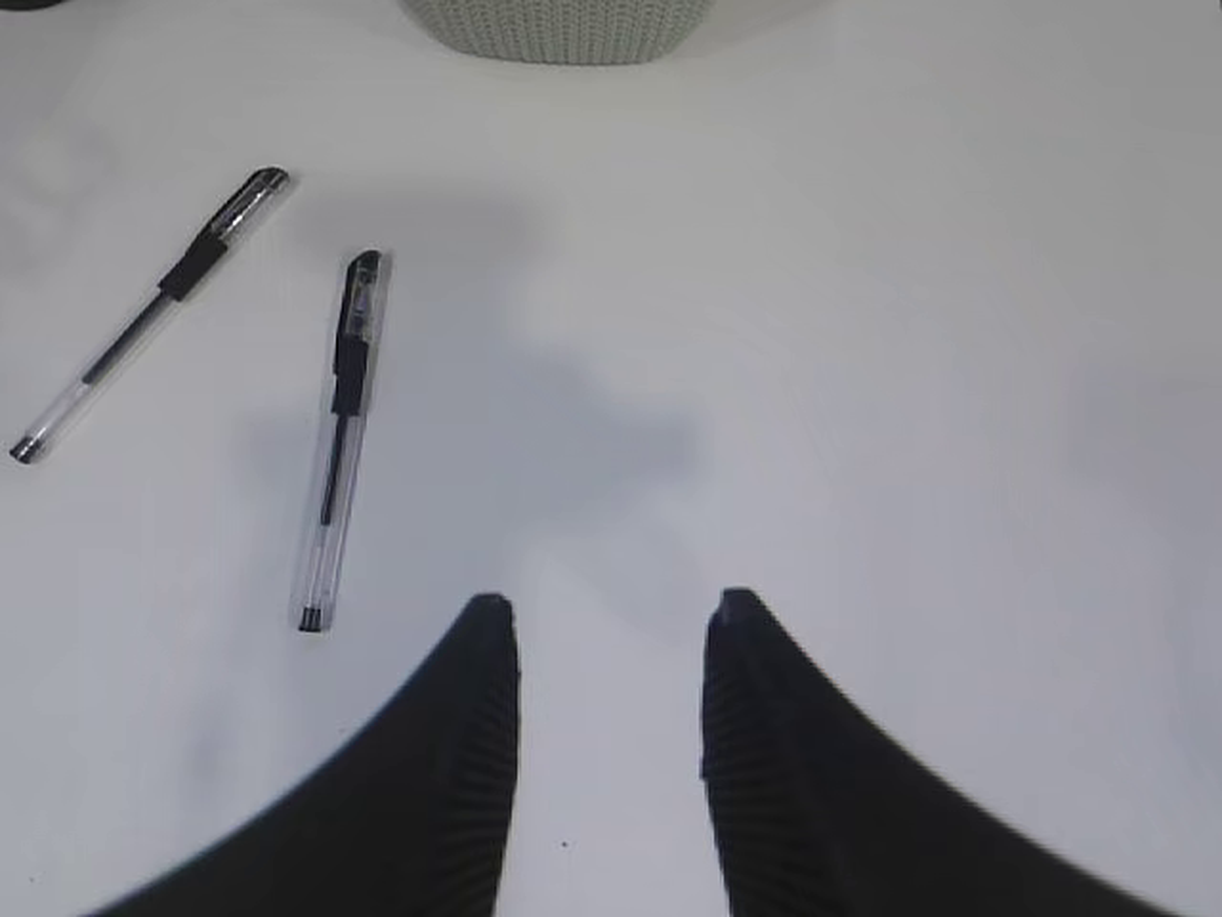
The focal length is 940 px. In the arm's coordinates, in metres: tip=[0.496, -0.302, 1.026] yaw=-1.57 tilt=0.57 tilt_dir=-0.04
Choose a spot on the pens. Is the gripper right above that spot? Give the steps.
Pens: pixel (340, 436)
Going straight down, the gripper lands at: (580, 581)
Offset right in the image ≈ -0.092 m
Offset up in the image ≈ 0.056 m
Image right, in the arm's axes = (cos(yaw), sin(yaw)) = (cos(-1.57), sin(-1.57)) = (0.001, -1.000)
Image up, in the arm's axes = (-sin(yaw), cos(yaw)) = (1.000, 0.001)
Move = offset right · image right + offset up · image up = -0.092 · (0.001, -1.000) + 0.056 · (1.000, 0.001) = (0.056, 0.092) m
Goal = tip + move = (0.496, -0.302) + (0.056, 0.092) = (0.552, -0.210) m
Distance to move = √(0.056² + 0.092²) = 0.108 m
Lined up (within 0.02 m)? 0.108 ≥ 0.02, so no
